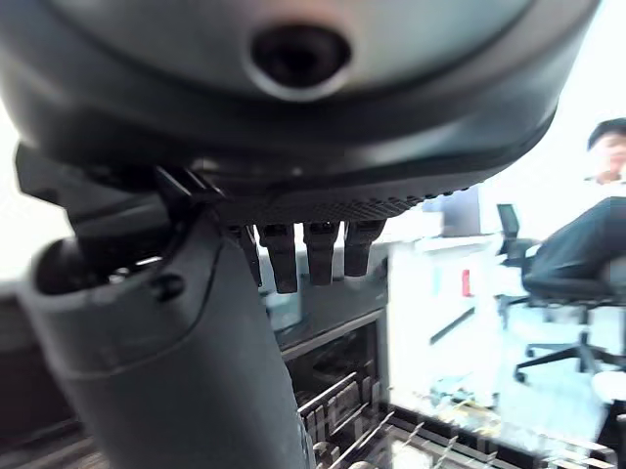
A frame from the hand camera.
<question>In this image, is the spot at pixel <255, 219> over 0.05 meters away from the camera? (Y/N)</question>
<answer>Y</answer>
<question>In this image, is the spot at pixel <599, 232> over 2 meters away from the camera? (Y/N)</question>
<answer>N</answer>
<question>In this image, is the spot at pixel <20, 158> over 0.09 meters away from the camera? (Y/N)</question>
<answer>N</answer>
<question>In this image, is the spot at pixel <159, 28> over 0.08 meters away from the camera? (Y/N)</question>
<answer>N</answer>
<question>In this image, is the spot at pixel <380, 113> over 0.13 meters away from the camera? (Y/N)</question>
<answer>N</answer>
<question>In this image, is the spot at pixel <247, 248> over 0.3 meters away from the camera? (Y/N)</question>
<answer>N</answer>
